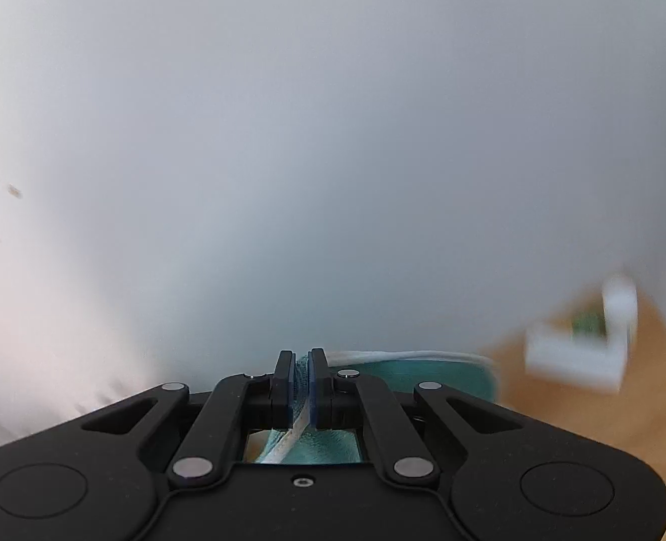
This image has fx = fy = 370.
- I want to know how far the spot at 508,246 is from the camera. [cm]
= 39.1
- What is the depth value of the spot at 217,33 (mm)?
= 270
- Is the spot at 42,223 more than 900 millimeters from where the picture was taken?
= no
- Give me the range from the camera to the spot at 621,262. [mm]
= 397
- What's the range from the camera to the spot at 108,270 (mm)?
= 413
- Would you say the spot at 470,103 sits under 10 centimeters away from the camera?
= no
